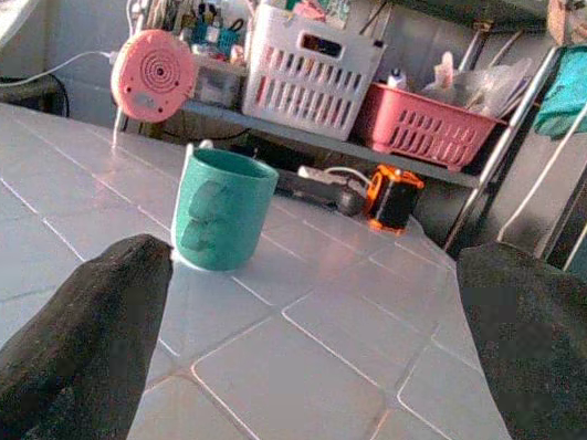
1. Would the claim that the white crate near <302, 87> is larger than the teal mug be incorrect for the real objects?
no
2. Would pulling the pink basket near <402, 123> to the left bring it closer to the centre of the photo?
yes
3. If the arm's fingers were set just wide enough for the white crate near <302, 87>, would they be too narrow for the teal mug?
no
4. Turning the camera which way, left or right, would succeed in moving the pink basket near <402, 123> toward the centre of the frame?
right
